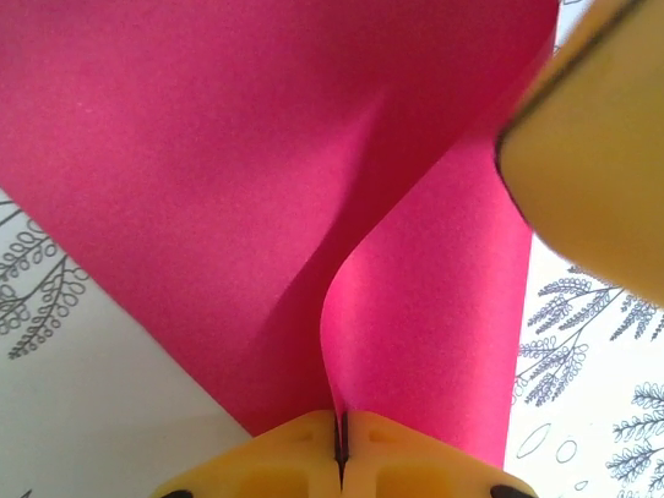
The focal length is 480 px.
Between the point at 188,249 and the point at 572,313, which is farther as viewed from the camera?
the point at 572,313

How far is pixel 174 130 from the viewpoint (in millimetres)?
79

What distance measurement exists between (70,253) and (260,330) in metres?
0.034

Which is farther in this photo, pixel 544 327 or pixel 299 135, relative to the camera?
pixel 544 327

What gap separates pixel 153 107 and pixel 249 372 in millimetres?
49

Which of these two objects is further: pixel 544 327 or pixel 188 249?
pixel 544 327

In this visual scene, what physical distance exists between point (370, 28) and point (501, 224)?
1.81 inches

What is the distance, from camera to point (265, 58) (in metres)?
0.082

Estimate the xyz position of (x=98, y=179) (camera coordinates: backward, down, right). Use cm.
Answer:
(-7.7, -1.1, -3.8)

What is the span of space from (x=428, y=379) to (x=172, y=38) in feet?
0.259

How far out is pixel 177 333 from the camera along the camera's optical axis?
0.084m

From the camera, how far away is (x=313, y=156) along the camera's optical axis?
0.284ft

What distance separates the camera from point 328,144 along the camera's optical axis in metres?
0.087

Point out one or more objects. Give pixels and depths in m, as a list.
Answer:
- pink paper (219, 137): 0.082 m

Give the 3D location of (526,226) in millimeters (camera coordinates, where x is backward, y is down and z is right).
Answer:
(-101, -5, 41)

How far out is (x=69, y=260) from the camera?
77 millimetres

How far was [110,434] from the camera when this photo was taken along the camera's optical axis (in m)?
0.083

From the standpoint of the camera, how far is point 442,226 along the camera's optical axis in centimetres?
9.4
